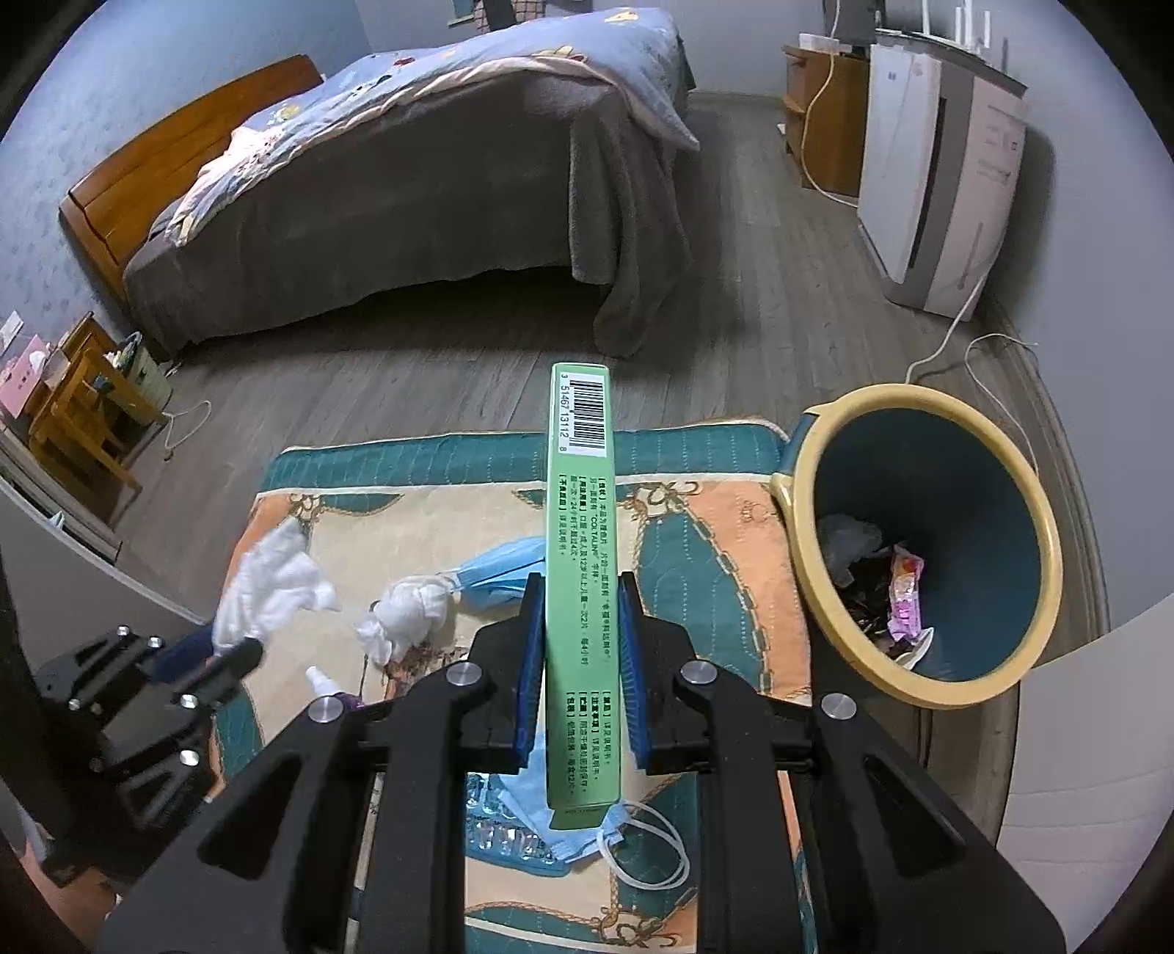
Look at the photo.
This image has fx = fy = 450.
From the image, the width of the green medicine box at pixel 580,455 is estimated at 0.018 meters.
From the viewpoint of this photo, the green medicine box at pixel 580,455 is 0.125 meters away.
From the lens, the white appliance at pixel 931,240 is about 0.586 meters away.
